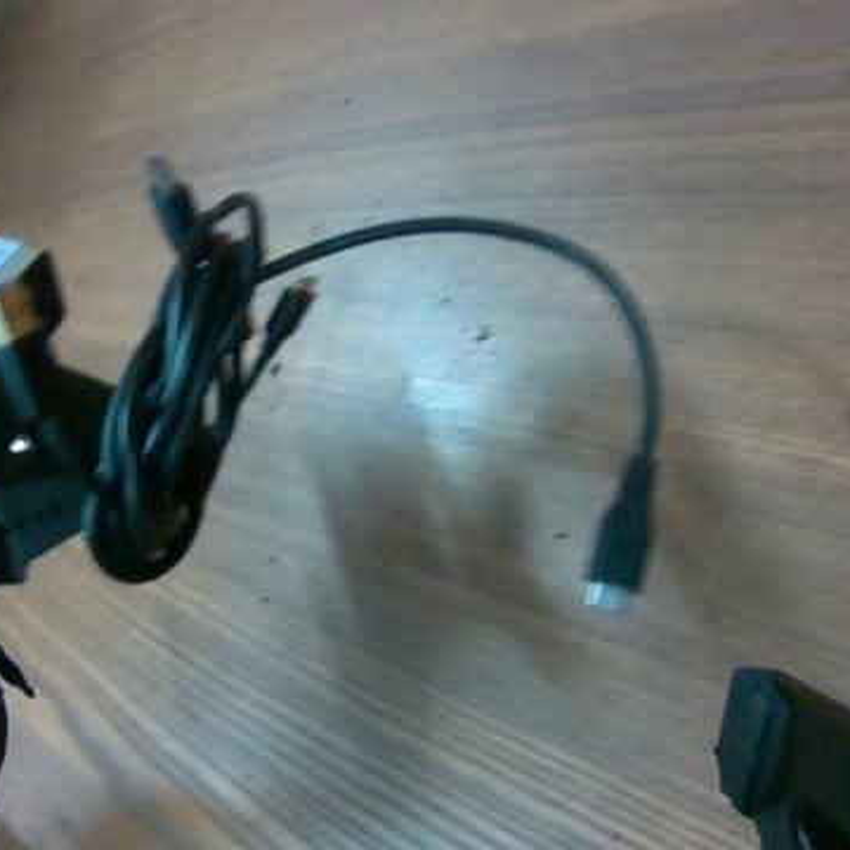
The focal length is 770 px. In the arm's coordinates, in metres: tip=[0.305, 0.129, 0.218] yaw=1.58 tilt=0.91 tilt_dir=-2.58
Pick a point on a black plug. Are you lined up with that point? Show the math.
Black plug: pixel (615, 574)
Spot straight below the gripper: (734, 682)
Offset right in the picture ≈ -0.040 m
Offset up in the picture ≈ 0.040 m
Picture right, in the arm's axes = (cos(yaw), sin(yaw)) = (cos(1.58), sin(1.58)) = (-0.009, 1.000)
Picture up, in the arm's axes = (-sin(yaw), cos(yaw)) = (-1.000, -0.009)
Move = offset right × picture right + offset up × picture up = -0.040 × (-0.009, 1.000) + 0.040 × (-1.000, -0.009) = (-0.040, -0.040) m
Target = tip + move = (0.305, 0.129) + (-0.040, -0.040) = (0.265, 0.089) m
Distance to move = √((-0.040)² + (-0.040)²) = 0.057 m
Lined up (within 0.02 m)? 0.057 ≥ 0.02, so no
